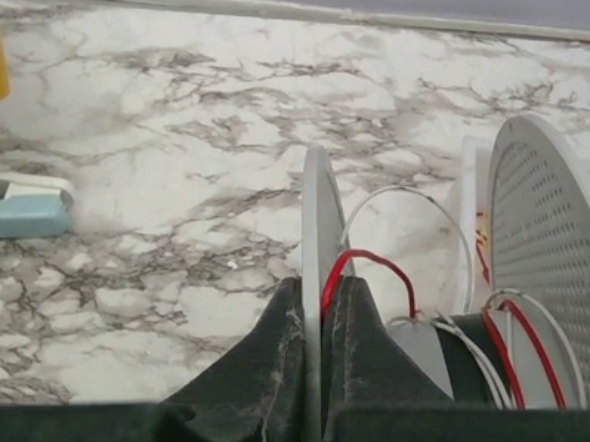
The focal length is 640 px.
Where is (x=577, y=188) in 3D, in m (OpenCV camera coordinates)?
(0.071, -0.008, 0.155)

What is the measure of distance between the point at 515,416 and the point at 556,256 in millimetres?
148

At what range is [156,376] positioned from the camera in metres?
0.445

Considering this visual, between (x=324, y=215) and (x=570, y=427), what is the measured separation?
4.82 inches

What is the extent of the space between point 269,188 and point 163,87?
15.0 centimetres

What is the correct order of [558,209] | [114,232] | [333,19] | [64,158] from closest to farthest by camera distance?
1. [558,209]
2. [114,232]
3. [64,158]
4. [333,19]

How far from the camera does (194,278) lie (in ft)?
1.611

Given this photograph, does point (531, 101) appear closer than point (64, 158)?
No

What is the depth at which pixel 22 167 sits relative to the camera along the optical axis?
53.9 centimetres

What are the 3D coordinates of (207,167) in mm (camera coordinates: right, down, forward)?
(-73, -45, 553)

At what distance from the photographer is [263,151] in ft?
1.872

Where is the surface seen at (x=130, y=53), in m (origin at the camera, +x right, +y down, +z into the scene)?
(-0.155, -0.160, 0.626)

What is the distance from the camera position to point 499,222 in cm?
21.4

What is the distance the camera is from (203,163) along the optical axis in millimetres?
556

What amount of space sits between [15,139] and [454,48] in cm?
44.1

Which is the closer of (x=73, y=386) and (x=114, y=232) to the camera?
(x=73, y=386)

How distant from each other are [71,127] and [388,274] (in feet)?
0.975

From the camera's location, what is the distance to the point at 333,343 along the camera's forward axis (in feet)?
0.334

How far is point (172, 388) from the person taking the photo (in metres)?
0.441

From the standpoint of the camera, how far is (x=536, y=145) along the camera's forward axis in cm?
17.9

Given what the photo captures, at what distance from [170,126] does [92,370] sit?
0.228 metres

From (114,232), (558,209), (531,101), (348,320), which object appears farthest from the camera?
(531,101)
